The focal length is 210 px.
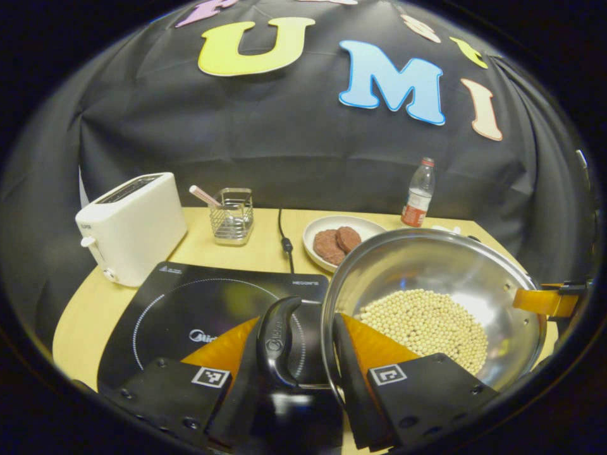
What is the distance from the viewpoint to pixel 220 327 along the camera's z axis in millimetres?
183

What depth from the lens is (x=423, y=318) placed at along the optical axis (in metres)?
0.176

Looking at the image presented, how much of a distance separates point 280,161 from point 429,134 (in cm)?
48.9

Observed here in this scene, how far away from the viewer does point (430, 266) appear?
220 millimetres

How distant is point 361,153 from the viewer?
1.725 feet

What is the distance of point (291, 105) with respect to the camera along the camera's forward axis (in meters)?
0.445

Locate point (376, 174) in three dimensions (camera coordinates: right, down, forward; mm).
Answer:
(219, -179, 559)

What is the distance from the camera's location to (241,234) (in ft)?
1.399

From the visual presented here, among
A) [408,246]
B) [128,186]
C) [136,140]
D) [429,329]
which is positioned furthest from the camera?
[136,140]

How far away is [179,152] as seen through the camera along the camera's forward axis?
0.472 meters

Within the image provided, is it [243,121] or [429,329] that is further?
[243,121]

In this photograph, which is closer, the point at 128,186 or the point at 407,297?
the point at 407,297

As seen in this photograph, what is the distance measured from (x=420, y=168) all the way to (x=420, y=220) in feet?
0.502

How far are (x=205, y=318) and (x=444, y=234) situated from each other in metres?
0.318

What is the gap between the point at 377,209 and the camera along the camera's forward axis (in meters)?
0.615

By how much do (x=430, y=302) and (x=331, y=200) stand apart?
450 millimetres

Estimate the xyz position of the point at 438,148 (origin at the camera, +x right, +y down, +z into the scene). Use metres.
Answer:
(0.449, -0.296, 0.510)

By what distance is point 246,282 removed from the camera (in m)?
0.252

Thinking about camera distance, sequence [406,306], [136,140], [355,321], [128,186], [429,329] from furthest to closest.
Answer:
[136,140] > [128,186] > [406,306] > [429,329] > [355,321]

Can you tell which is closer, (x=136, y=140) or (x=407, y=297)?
(x=407, y=297)

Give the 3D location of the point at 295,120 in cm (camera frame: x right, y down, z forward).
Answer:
(-1.8, -32.4, 46.8)

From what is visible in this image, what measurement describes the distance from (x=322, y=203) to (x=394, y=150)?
29.4 cm

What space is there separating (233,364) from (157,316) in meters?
0.188
